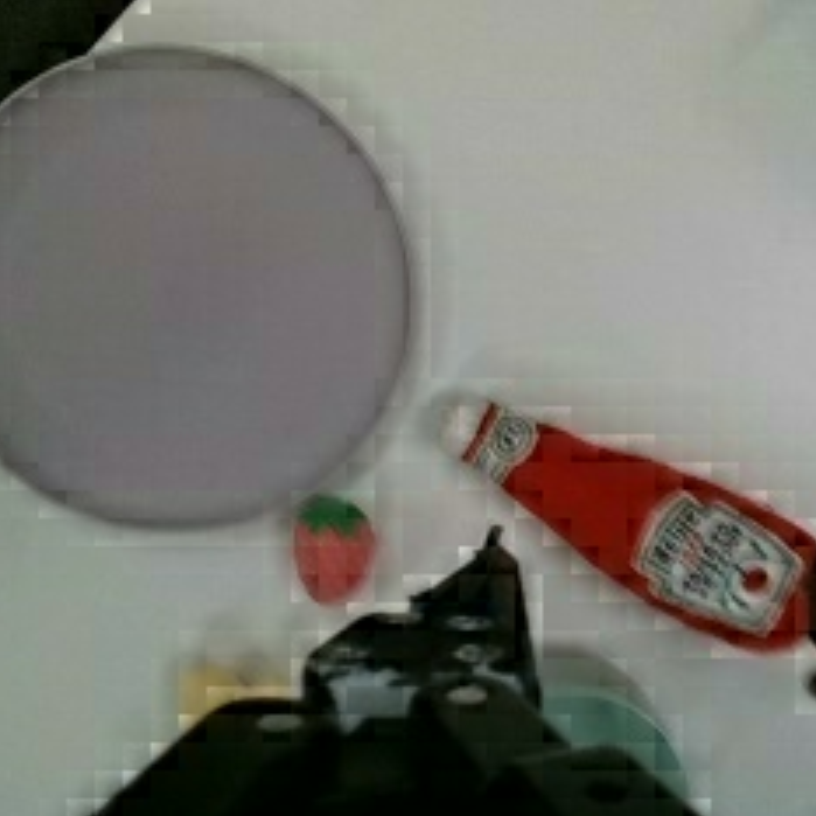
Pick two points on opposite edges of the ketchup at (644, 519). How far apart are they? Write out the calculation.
Actual size ≈ 6.1 cm
Edge pixels: (619, 583), (666, 466)
Size in the image = √((666 - 619)² + (583 - 466)²) = 126 px
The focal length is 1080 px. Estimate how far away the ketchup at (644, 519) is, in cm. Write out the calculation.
Depth = focal length · actual size / size in the image = 1080 · 6.1 / 126 = 52.3 cm
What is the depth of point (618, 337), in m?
0.577
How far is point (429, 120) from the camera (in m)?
0.580
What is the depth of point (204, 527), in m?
0.559
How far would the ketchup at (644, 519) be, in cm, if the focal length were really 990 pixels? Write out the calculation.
Depth = focal length · actual size / size in the image = 990 · 6.1 / 126 = 47.9 cm
